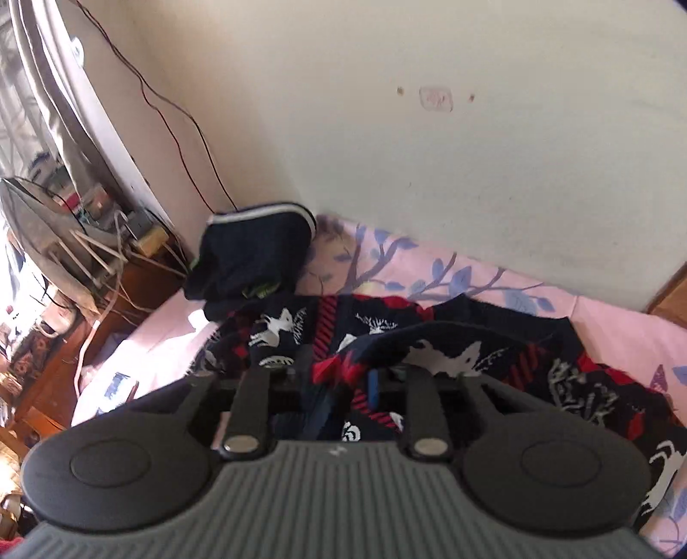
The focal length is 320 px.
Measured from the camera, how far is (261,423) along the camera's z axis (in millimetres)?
66

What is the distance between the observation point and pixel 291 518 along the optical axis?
0.041 meters

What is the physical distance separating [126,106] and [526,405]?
32.32 inches

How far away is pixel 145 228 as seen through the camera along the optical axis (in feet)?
2.167

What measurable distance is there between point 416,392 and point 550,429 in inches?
1.48

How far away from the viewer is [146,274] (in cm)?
72.6

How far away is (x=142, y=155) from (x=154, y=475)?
2.459 feet

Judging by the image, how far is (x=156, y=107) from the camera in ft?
1.915

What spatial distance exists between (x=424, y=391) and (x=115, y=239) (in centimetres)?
88.2

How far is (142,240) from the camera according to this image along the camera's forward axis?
2.114 feet

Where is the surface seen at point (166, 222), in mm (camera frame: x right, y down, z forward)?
(-397, -135, 662)

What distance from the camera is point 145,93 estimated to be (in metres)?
0.554

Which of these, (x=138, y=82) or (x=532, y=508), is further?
(x=138, y=82)

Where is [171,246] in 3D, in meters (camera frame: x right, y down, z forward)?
(-0.403, -0.082, 0.705)

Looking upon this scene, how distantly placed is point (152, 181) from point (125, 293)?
29.6 centimetres

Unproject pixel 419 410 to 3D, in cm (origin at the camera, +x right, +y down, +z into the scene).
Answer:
(2.0, 3.2, 7.2)

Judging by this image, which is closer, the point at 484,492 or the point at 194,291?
the point at 484,492

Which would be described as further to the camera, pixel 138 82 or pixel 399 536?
pixel 138 82

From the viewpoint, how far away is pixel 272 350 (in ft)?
1.261

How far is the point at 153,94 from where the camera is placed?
56.9 cm

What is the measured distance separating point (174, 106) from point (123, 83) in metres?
0.150
